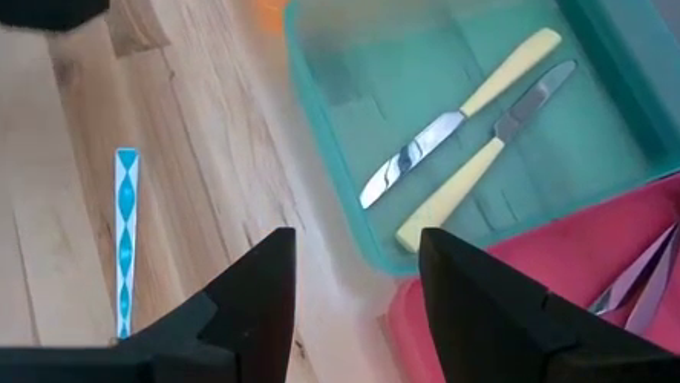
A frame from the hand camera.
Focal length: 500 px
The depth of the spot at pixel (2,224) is 30.5 centimetres.
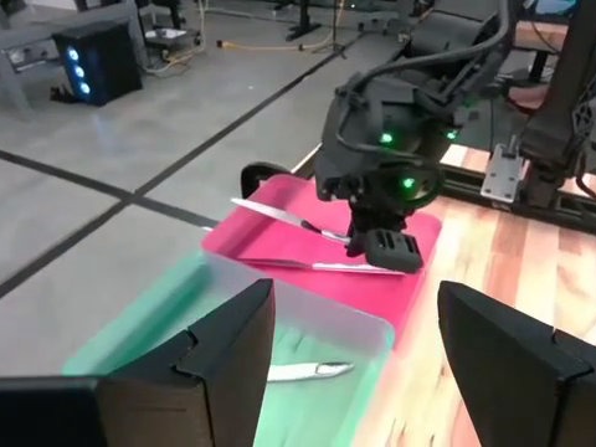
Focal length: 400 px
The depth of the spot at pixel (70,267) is 168.4 centimetres.
